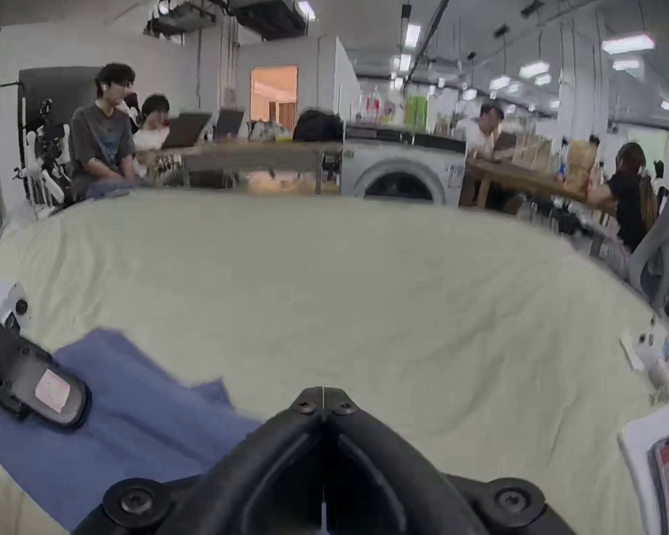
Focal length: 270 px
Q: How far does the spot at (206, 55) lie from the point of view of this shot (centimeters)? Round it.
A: 426 centimeters
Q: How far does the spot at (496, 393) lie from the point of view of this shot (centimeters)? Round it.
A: 22 centimeters
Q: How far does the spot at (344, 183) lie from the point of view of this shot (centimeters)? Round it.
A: 126 centimeters
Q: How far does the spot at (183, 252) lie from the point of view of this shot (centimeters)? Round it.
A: 45 centimeters
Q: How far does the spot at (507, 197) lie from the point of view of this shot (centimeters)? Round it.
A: 173 centimeters
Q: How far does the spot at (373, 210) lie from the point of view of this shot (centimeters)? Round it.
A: 77 centimeters
